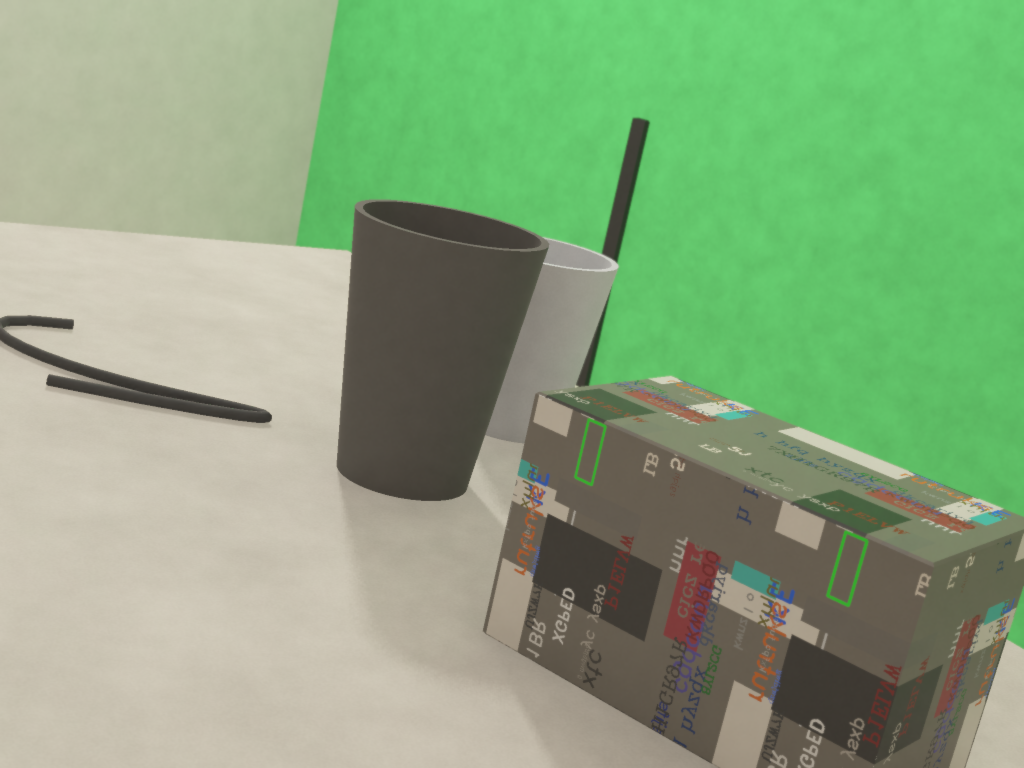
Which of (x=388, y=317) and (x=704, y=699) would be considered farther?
(x=388, y=317)

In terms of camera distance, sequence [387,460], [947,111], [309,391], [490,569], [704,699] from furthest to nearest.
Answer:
[947,111] → [309,391] → [387,460] → [490,569] → [704,699]

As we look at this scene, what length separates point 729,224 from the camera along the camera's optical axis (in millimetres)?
3278

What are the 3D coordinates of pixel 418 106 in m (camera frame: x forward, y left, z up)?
(3.841, 0.234, 0.695)

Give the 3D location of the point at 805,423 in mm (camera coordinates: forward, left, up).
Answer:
(3192, -611, -82)

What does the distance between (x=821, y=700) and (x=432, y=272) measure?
21.6cm

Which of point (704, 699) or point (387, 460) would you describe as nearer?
point (704, 699)

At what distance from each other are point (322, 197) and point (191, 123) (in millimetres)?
445

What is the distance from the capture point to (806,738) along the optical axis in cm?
40.3

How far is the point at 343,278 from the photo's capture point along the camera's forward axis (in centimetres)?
91.1

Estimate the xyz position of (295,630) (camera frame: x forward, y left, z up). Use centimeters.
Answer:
(44.9, 6.3, -7.2)

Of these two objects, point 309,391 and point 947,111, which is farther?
point 947,111

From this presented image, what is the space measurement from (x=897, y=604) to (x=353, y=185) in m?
3.706

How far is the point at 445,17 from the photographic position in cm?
376.2

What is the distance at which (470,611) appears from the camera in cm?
48.8

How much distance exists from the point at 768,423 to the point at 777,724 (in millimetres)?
102

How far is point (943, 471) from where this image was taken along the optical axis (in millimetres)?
3002

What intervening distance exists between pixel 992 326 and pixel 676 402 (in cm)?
259.3

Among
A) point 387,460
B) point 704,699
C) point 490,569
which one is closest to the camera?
point 704,699

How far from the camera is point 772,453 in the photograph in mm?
442

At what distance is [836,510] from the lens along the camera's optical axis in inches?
15.82

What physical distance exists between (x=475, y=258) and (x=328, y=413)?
0.143 meters

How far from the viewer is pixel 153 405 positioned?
614 millimetres
